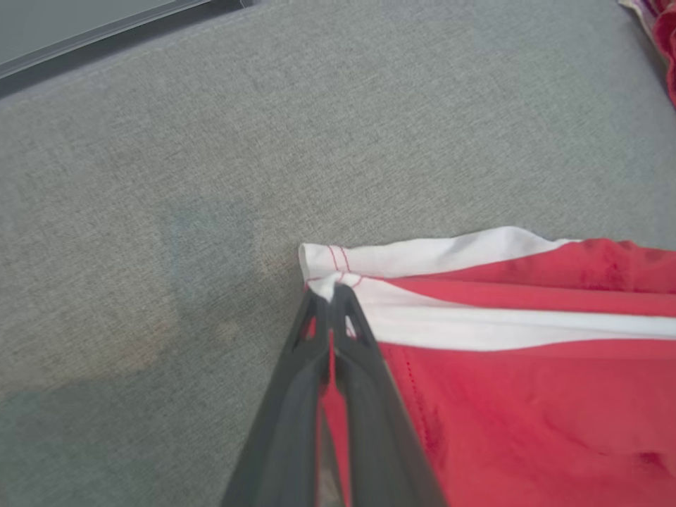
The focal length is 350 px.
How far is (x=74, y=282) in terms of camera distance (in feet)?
0.41

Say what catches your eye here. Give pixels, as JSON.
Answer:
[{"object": "garment", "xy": [557, 381]}]

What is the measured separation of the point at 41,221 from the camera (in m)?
0.13

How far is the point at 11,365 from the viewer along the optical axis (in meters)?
0.11

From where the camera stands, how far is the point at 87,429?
0.388 feet

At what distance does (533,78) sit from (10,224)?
260mm

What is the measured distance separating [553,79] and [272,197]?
177 mm

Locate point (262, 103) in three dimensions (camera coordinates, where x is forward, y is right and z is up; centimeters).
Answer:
(16.3, -3.5, 6.9)

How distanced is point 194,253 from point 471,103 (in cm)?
17.3

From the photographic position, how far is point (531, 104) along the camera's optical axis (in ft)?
0.64

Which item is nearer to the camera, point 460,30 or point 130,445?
point 130,445

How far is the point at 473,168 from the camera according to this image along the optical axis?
19.4 cm

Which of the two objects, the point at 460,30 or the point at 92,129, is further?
the point at 460,30

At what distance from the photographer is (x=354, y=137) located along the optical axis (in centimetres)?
17.6

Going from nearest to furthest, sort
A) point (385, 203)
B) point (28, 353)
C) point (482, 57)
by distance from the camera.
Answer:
point (28, 353) < point (385, 203) < point (482, 57)

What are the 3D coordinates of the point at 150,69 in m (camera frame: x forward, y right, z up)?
(0.152, -0.082, 0.080)

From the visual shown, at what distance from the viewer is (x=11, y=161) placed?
12.6cm

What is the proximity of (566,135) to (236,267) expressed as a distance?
0.627 ft
